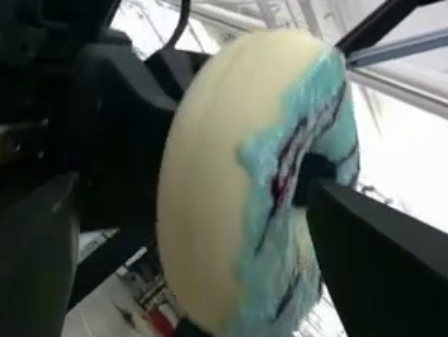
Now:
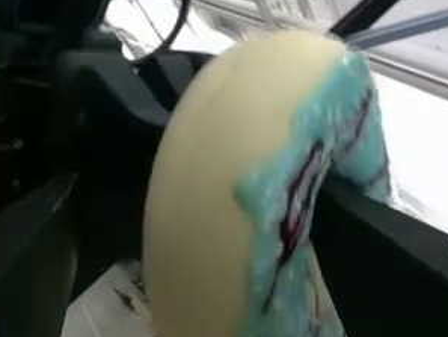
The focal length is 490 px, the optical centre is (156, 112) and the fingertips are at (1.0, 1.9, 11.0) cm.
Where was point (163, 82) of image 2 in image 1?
[169, 76]
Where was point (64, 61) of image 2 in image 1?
[86, 51]
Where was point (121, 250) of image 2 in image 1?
[134, 215]
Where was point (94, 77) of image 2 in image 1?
[111, 67]
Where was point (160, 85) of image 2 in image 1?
[166, 79]
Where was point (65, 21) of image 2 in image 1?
[82, 19]
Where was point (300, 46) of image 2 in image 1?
[290, 40]
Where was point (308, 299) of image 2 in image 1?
[291, 246]
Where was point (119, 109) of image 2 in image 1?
[132, 96]
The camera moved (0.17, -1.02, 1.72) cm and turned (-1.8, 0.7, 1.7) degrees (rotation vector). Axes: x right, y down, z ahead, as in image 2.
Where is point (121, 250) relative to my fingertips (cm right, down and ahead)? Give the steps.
Same point in image 1: (134, 215)
Lens distortion: small
Corrected for the turn = (134, 215) rotated by (1.8, -0.7, -1.7) degrees = (131, 200)
Shift in y = 200 − 250 = -50 px
Pixels from centre = 200 − 112 = 88 px
Depth = (focal length × move down − pixels from centre × move ahead) ÷ shift = (490 × (-1.02) − 88 × 1.72) ÷ (-50) = (-499.8 − 151.36) ÷ (-50) = -651.16 ÷ (-50) = 13.0 cm
Right of the camera = (x − centre x) × depth ÷ focal length = (121 − 156) × 13.0 ÷ 490 = -0.9 cm
Down from the camera = (y − centre y) × depth ÷ focal length = (250 − 112) × 13.0 ÷ 490 = 3.7 cm
From the fingertips = (right, down, depth) − fingertips = (-0.9, 3.7, 13.0) − (1.0, 1.9, 11.0) = (-1.9, 1.8, 2.0) cm
Between the fingers? no
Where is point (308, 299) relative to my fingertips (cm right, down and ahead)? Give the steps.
Same point in image 1: (291, 246)
Lens distortion: small
Corrected for the turn = (291, 246) rotated by (1.8, -0.7, -1.7) degrees = (287, 225)
Shift in y = 225 − 299 = -74 px
Pixels from centre = 225 − 112 = 113 px
Depth = (focal length × move down − pixels from centre × move ahead) ÷ shift = (490 × (-1.02) − 113 × 1.72) ÷ (-74) = (-499.8 − 194.36) ÷ (-74) = -694.16 ÷ (-74) = 9.4 cm
Right of the camera = (x − centre x) × depth ÷ focal length = (308 − 156) × 9.4 ÷ 490 = 2.9 cm
Down from the camera = (y − centre y) × depth ÷ focal length = (299 − 112) × 9.4 ÷ 490 = 3.6 cm
From the fingertips = (right, down, depth) − fingertips = (2.9, 3.6, 9.4) − (1.0, 1.9, 11.0) = (1.9, 1.7, -1.6) cm
Between the fingers? maybe
